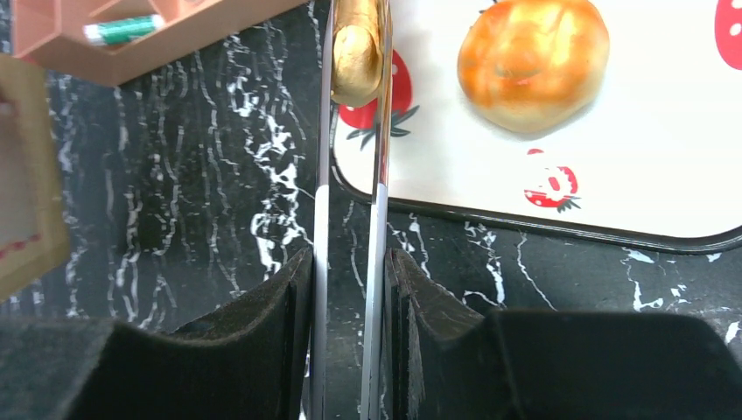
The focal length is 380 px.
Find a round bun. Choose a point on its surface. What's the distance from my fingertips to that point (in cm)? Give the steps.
Where the fingertips would meet: at (350, 257), depth ~ 14.9 cm
Round bun: at (534, 47), depth ~ 19.5 cm
Forward = object depth - fingertip depth = 19.5 - 14.9 = 4.6 cm
Right of the fingertips ~ 9.3 cm
Down from the fingertips ~ -10.3 cm
Total distance = sqrt(forward**2 + right**2 + down**2) = sqrt(4.6**2 + 9.3**2 + (-10.3)**2) = 14.6 cm
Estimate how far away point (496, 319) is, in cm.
3.8
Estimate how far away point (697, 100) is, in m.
0.202
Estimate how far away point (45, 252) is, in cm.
31.1
